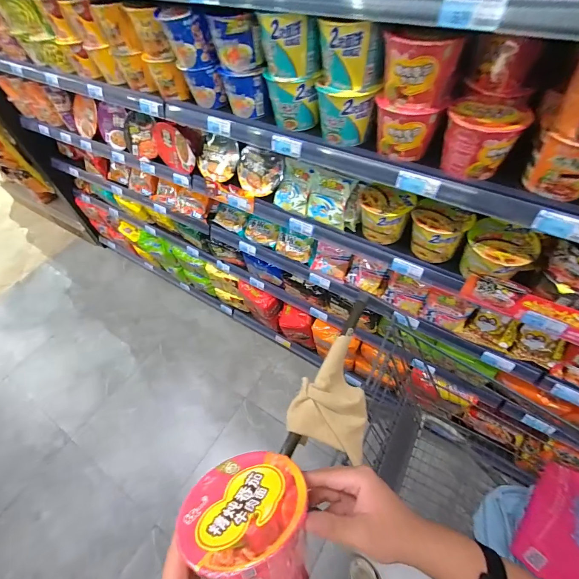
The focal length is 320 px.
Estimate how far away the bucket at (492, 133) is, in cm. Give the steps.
Endpoints: (446, 122), (532, 122)
Actual size ≈ 15.7 cm
Apparent size = 532 - 446 = 86 px
Distance from the camera = focal length · actual size / apparent size = 320 · 15.7 / 86 = 58.4 cm
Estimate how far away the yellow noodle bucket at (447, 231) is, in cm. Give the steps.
Endpoints: (410, 213), (466, 233)
Actual size ≈ 14.6 cm
Apparent size = √((466 - 410)² + (233 - 213)²) = 59 px
Distance from the camera = focal length · actual size / apparent size = 320 · 14.6 / 59 = 79.2 cm
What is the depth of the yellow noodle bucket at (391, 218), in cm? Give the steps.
Endpoints: (386, 186), (386, 245)
Actual size ≈ 15.6 cm
Apparent size = 245 - 186 = 59 px
Distance from the camera = focal length · actual size / apparent size = 320 · 15.6 / 59 = 84.6 cm
